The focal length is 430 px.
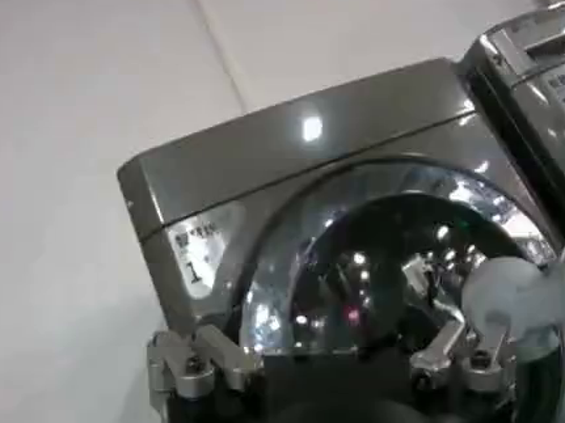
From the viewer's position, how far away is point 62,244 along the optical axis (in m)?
1.378

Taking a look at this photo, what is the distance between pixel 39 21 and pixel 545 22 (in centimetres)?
165.6

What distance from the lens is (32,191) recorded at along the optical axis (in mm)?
1421

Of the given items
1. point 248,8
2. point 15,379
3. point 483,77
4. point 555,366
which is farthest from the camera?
point 248,8

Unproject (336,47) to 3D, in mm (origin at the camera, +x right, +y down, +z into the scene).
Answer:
(218, -660, 1731)

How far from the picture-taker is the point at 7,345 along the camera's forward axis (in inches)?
49.92

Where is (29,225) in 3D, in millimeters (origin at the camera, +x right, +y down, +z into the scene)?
(-789, 45, 1386)

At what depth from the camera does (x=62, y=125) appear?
1507mm

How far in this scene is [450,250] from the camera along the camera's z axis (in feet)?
2.238

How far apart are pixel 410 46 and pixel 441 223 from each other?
4.345ft

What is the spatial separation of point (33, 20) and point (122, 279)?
104.1cm

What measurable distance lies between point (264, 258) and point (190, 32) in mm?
1340

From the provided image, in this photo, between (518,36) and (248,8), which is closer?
(518,36)

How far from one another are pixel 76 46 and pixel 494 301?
66.10 inches

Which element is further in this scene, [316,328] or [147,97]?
[147,97]

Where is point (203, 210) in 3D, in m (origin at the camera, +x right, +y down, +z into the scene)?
(-0.118, -0.002, 0.659)

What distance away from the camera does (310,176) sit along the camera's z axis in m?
0.688

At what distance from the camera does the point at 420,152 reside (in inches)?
28.62

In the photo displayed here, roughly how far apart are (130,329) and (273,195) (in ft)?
2.845

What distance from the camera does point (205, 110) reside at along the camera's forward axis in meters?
1.580

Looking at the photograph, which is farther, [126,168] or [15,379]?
[15,379]

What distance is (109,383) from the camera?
126.2 centimetres

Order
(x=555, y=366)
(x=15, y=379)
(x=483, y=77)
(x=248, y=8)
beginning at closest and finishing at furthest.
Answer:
(x=555, y=366), (x=483, y=77), (x=15, y=379), (x=248, y=8)
